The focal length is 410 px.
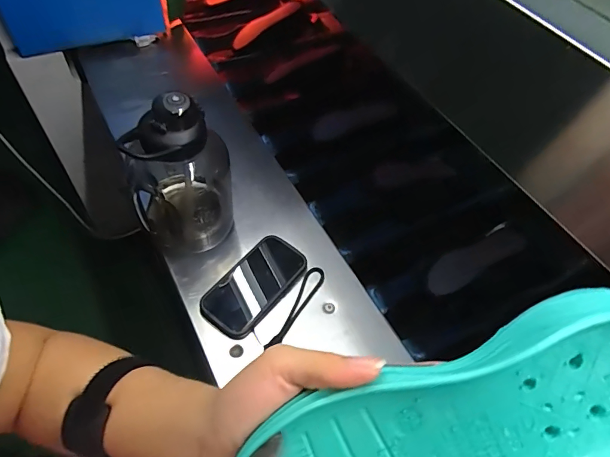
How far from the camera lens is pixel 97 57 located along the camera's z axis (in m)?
0.861

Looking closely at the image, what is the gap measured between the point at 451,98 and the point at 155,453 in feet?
2.098

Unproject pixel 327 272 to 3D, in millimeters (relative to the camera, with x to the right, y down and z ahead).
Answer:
(34, 66, 621)

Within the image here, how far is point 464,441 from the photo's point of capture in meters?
0.199

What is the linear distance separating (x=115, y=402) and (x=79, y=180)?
1062 millimetres

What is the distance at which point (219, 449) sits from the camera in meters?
0.204

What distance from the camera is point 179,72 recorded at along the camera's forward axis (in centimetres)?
91.6

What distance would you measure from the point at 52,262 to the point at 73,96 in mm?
742

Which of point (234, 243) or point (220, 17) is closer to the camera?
point (234, 243)

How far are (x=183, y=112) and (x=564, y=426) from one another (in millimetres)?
437

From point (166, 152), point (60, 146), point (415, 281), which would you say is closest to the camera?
point (166, 152)

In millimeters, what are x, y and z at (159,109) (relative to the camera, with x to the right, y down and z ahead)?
(-163, -133, 465)

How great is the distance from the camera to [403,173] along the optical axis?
2.471ft

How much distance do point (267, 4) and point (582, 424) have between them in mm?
1185

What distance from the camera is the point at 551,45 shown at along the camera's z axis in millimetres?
578

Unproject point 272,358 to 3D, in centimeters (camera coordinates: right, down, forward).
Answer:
(-1.6, 6.4, 20.5)

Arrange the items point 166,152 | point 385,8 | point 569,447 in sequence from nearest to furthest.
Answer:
point 569,447 < point 166,152 < point 385,8

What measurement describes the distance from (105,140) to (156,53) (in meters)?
0.292

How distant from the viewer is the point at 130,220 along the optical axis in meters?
1.274

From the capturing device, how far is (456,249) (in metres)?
0.675

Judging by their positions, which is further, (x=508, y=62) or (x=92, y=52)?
(x=92, y=52)

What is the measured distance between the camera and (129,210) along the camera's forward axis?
1249 millimetres
